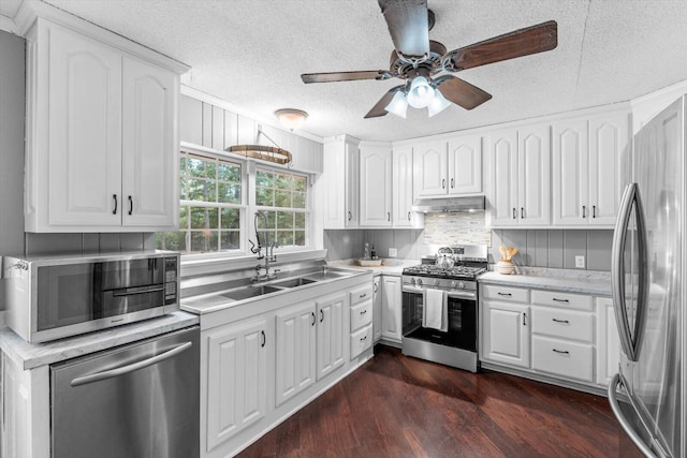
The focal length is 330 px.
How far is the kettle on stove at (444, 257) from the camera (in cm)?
387.5
